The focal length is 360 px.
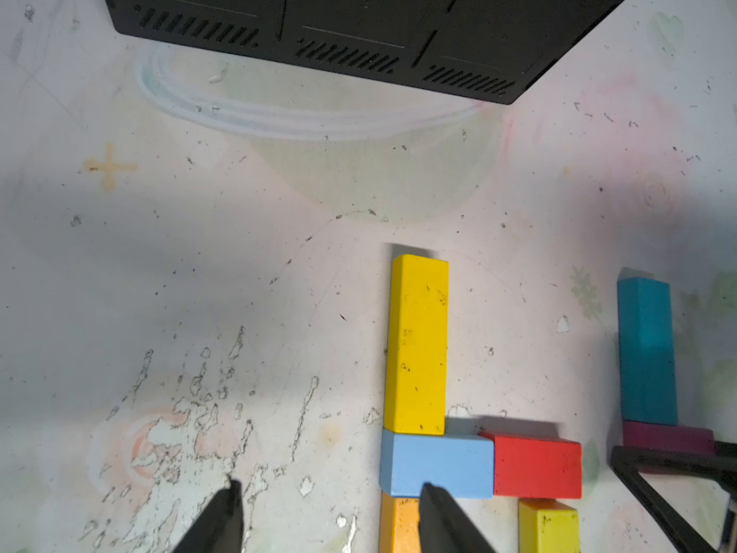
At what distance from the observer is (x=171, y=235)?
174 mm

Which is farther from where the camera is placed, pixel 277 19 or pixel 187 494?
pixel 277 19

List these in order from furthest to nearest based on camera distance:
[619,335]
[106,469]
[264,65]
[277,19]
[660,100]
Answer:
[660,100]
[619,335]
[264,65]
[277,19]
[106,469]

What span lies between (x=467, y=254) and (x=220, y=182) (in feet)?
0.502

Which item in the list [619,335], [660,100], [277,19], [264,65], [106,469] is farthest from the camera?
[660,100]

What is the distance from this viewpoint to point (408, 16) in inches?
7.45

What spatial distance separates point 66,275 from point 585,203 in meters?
0.325

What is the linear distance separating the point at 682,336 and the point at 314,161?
294 millimetres

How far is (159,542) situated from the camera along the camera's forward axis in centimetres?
15.2

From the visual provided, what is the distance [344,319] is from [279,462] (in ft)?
0.250

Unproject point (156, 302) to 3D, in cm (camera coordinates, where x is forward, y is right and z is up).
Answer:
(16.7, -10.5, -1.2)

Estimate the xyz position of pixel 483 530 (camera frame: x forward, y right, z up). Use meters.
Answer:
(0.209, 0.064, -0.135)

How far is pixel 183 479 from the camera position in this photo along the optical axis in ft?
0.523

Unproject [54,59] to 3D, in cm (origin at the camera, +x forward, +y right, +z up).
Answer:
(16.7, -15.9, 10.3)

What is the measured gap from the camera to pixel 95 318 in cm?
15.6

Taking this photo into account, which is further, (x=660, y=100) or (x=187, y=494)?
(x=660, y=100)

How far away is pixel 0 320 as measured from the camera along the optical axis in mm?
143

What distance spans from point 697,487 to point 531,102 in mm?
277

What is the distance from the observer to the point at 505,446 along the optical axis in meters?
0.206

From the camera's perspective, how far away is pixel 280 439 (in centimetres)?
17.7

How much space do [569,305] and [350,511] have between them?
187mm

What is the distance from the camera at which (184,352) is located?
16.8cm
